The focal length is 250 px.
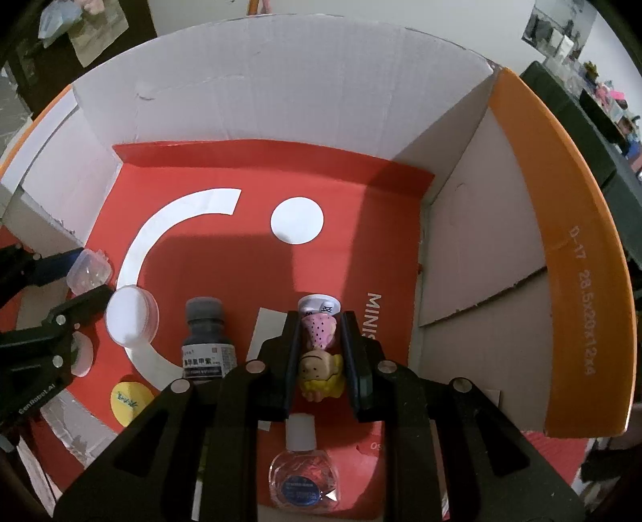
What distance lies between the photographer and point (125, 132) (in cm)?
13.3

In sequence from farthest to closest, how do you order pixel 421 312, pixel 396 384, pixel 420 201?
1. pixel 420 201
2. pixel 421 312
3. pixel 396 384

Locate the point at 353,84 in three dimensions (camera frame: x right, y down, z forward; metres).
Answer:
(0.016, -0.081, 0.096)

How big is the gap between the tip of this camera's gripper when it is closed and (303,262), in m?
0.036

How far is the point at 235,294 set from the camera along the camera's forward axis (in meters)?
0.133

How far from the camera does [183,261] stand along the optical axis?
0.457ft

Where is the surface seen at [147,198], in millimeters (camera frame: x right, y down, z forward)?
(-134, -45, 156)

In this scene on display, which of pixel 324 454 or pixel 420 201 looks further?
pixel 420 201

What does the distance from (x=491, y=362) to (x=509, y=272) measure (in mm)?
31

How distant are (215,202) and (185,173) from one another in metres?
0.042

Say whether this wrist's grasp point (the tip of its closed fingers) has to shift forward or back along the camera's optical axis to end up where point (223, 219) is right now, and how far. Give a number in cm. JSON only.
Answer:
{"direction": "forward", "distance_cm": 2.1}

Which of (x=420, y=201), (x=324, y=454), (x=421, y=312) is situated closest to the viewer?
(x=324, y=454)

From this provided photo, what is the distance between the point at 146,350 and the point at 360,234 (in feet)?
0.489

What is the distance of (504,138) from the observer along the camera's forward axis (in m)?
0.068

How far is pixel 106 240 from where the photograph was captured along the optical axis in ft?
0.471

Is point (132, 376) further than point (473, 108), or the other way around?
point (132, 376)

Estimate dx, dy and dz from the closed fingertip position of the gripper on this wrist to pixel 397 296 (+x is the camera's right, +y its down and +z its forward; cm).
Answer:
(4.2, -1.4, 0.2)

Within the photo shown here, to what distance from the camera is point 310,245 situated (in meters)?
0.144

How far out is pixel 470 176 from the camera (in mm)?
99

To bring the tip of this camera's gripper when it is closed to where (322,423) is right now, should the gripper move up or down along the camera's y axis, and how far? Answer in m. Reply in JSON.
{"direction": "down", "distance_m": 0.047}

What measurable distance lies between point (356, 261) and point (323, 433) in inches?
3.78

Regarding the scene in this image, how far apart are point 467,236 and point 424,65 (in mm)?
79

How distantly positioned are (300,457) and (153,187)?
204 millimetres

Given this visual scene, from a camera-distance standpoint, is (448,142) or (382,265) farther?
(382,265)

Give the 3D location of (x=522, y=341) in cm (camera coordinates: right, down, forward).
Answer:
(5.9, 2.5, 5.0)

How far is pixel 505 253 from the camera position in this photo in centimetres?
6.7

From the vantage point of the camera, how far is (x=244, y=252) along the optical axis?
0.467ft
